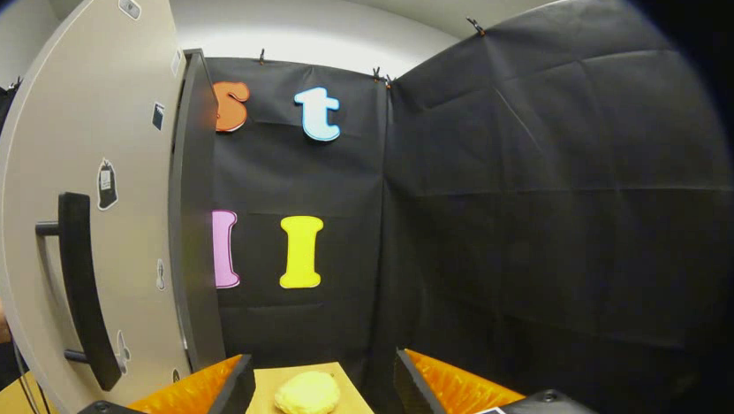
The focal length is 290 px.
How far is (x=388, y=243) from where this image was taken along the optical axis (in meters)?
1.02

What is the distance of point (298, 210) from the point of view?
940 mm

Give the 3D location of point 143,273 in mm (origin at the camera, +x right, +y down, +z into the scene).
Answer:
(-257, 85, 246)

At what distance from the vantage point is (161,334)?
261 mm

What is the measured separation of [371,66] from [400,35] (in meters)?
0.41

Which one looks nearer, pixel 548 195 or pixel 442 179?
pixel 548 195

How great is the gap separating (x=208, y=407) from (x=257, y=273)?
2.860 ft

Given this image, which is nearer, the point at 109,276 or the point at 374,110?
the point at 109,276

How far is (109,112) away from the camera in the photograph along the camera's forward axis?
171 millimetres

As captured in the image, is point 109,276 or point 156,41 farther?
point 156,41

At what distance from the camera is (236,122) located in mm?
843

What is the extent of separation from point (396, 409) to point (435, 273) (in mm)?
627

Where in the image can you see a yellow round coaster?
(306, 393)

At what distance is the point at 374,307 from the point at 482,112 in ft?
2.83

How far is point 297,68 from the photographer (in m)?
0.97

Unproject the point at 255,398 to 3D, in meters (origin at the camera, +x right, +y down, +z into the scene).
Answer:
(-0.273, 0.574, 0.547)

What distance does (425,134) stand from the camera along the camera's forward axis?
35.26 inches

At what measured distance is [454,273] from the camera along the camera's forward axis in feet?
2.44

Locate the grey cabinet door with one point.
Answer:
(105, 196)
